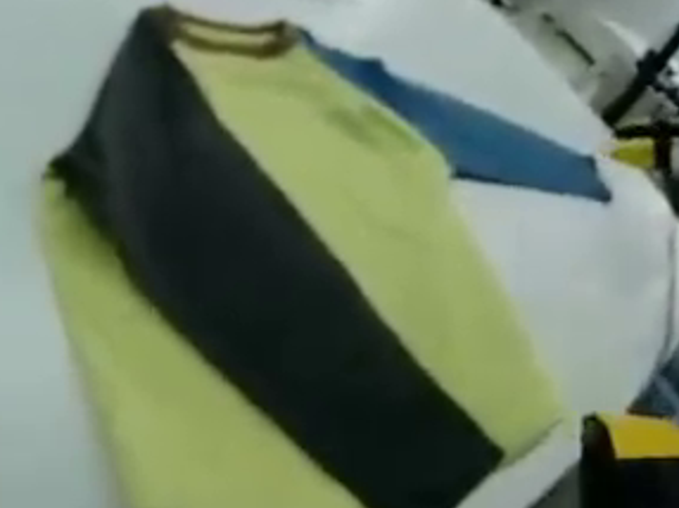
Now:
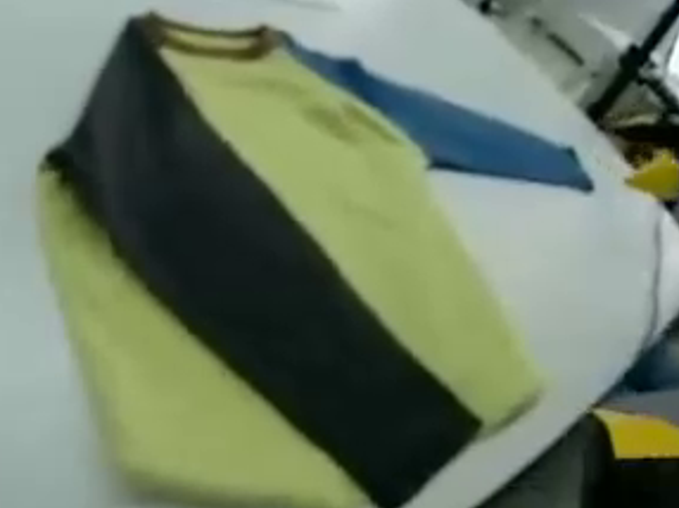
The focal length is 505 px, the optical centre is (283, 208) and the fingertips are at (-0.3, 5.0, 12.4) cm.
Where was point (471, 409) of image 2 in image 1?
[492, 438]
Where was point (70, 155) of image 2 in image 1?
[76, 161]
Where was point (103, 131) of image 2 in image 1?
[112, 134]
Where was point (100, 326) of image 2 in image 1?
[107, 349]
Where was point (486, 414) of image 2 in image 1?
[508, 443]
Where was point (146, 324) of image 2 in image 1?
[156, 349]
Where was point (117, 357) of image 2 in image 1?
[126, 385]
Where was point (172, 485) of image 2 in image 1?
out of view
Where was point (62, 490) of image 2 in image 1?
out of view
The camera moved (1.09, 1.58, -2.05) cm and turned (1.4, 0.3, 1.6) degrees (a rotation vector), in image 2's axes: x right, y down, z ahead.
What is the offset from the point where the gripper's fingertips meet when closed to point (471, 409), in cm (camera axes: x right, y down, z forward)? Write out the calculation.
In image 1: (492, 438)
Lens distortion: too large to triangulate
Depth: about 28.1 cm
Right of the camera: about 11.7 cm
Down from the camera: about 12.5 cm
Offset = (right, down, depth) - fingertips = (11.7, 12.5, 28.1) - (-0.3, 5.0, 12.4) = (12.0, 7.5, 15.7) cm
If I closed now, would that point be between the fingertips? no
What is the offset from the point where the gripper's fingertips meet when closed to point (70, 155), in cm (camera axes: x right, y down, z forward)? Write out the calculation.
In image 1: (76, 161)
Lens distortion: too large to triangulate
Depth: about 29.4 cm
Right of the camera: about -13.3 cm
Down from the camera: about -3.3 cm
Offset = (right, down, depth) - fingertips = (-13.3, -3.3, 29.4) - (-0.3, 5.0, 12.4) = (-13.0, -8.3, 17.0) cm
If I closed now, would that point be between the fingertips? no
